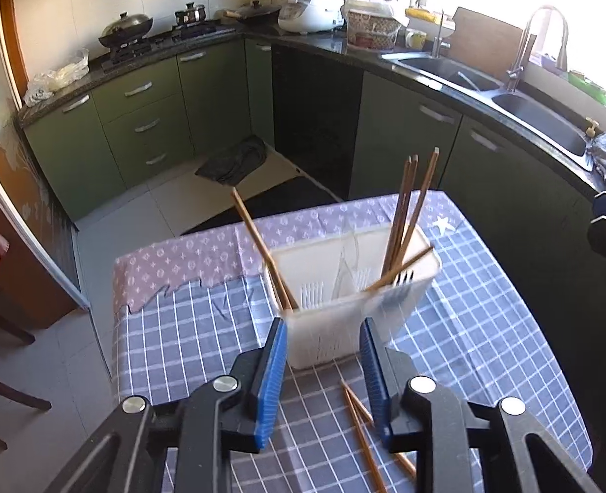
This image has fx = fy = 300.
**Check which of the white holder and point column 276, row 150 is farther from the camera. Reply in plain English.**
Checking the white holder against point column 276, row 150, the farther from the camera turns out to be point column 276, row 150.

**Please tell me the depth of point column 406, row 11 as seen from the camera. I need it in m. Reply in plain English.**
The camera is separated from point column 406, row 11 by 1.085 meters.

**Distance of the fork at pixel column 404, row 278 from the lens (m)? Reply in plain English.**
The camera is separated from the fork at pixel column 404, row 278 by 0.238 meters.

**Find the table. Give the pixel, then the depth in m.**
column 207, row 335, 0.364 meters

